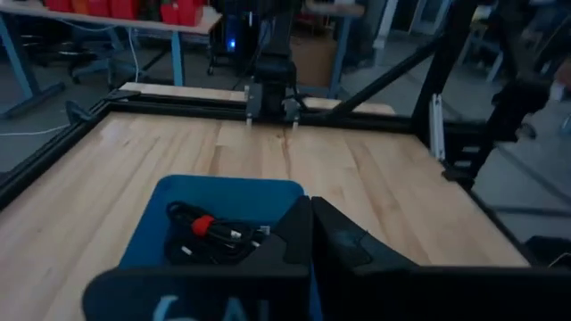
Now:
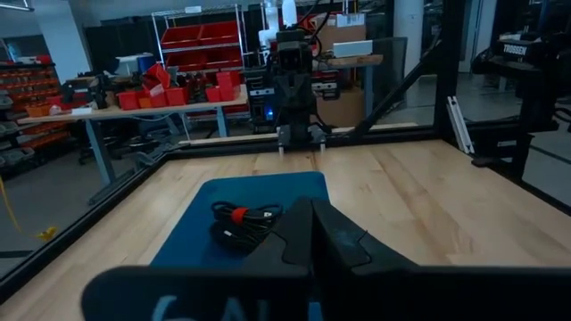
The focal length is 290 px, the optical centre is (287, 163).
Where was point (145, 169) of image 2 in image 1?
[81, 125]
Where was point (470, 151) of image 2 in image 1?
[441, 157]
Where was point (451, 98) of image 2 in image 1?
[436, 96]
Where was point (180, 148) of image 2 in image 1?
[127, 97]
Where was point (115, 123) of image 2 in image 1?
[39, 20]
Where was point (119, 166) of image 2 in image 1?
[45, 76]
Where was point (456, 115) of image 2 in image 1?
[436, 116]
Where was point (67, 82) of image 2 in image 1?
out of view
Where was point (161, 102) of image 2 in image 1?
[101, 10]
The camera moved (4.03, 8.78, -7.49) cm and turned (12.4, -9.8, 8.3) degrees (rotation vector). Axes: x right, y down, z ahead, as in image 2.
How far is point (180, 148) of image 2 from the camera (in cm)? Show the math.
Match in image 1: (127, 97)
Lens distortion: small
Corrected for the turn = (127, 97) rotated by (-12.4, 9.8, -8.3) degrees = (186, 181)
Parallax in y = 181 - 148 = 33 px
Pixels from centre = 181 - 163 = 18 px
Depth = (focal length * move down - pixels from centre * move ahead) / parallax = (290 * 8.78 - 18 * (-7.49)) / 33 = (2546.2 - (-134.82)) / 33 = 2681.02 / 33 = 81.2 cm
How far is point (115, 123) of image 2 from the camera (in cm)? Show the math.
Match in image 1: (39, 20)
Lens distortion: small
Corrected for the turn = (39, 20) rotated by (-12.4, 9.8, -8.3) degrees = (116, 130)
Parallax in y = 130 - 123 = 7 px, too small to triangulate
Estimated depth: about 390.6 cm
